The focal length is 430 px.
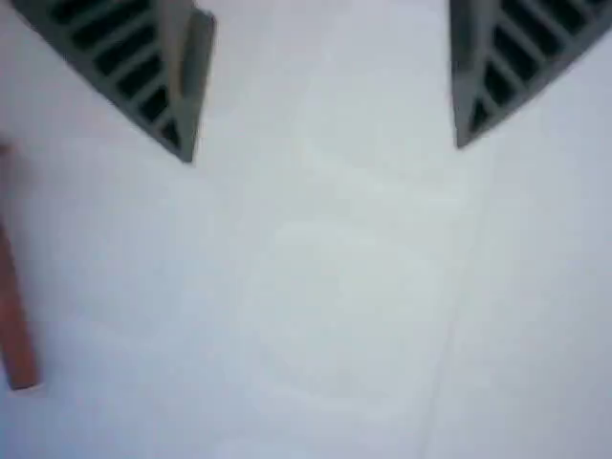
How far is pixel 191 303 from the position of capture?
0.922ft

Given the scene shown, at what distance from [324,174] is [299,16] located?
10.5 centimetres

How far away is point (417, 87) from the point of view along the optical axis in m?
0.277

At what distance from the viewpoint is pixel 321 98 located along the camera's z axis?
0.924ft

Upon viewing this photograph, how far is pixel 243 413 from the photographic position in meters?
0.273

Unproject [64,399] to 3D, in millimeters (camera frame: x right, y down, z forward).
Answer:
(-158, 111, 284)

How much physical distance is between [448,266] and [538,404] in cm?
9.6

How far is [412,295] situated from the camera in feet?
0.885

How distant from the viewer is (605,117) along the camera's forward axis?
10.41 inches

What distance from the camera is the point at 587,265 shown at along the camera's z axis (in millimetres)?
260

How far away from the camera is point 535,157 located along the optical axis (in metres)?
0.268

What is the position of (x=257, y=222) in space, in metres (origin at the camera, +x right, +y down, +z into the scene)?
(-0.031, -0.005, 0.281)

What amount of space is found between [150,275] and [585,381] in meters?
0.276

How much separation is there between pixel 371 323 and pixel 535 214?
121mm
